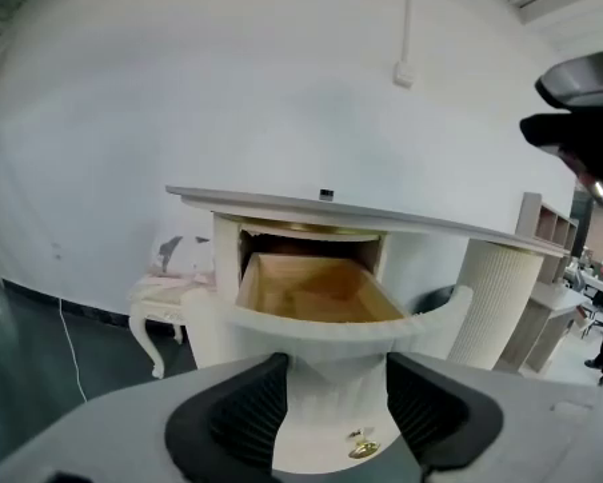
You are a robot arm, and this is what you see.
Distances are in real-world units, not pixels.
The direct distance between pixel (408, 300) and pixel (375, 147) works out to 77.2 centimeters.
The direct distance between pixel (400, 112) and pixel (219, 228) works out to 84.2 centimeters.
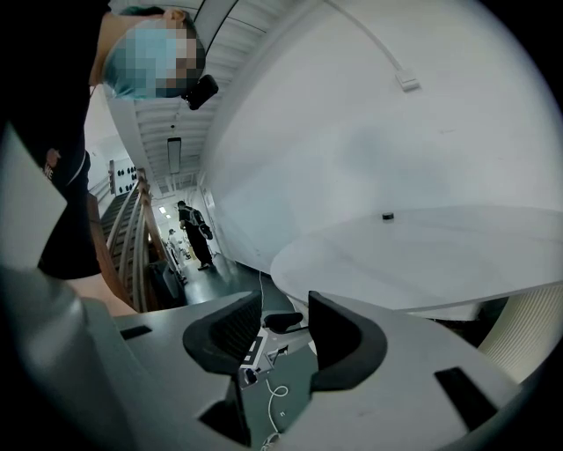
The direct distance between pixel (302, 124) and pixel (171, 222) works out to 442.3 centimeters.
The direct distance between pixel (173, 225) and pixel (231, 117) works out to 367.5 centimeters.
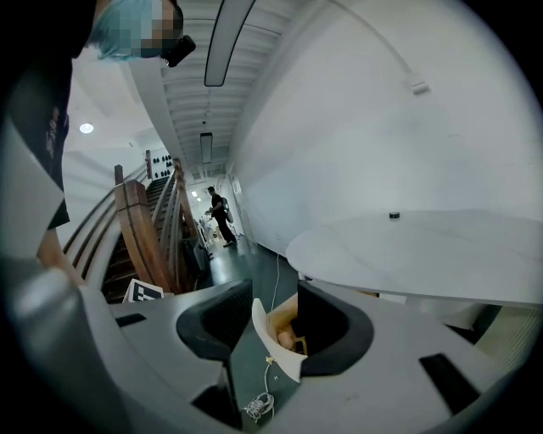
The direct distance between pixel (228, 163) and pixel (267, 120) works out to 236.3 centimeters.
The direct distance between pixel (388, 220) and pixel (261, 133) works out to 159.0 centimeters.
